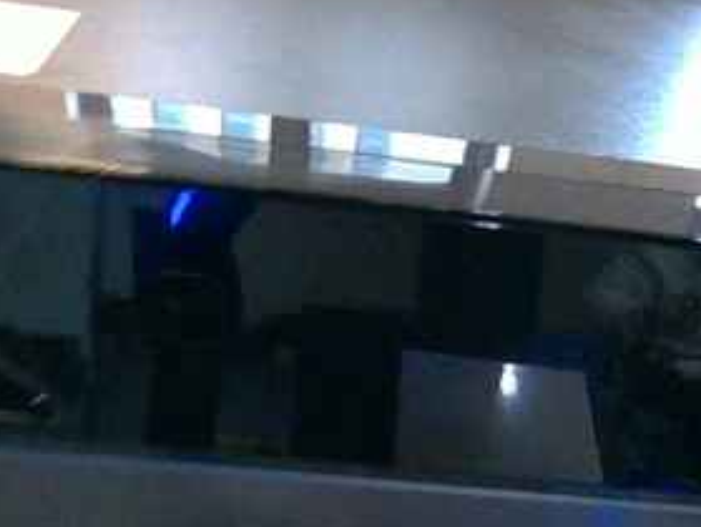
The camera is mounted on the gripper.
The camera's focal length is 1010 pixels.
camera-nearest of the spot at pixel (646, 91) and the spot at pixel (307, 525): the spot at pixel (307, 525)
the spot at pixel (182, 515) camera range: 30.4 cm
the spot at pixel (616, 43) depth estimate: 44.4 cm
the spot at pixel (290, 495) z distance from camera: 30.2 cm
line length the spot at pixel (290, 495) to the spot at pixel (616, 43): 25.6 cm
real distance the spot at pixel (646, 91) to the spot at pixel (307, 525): 21.1 cm
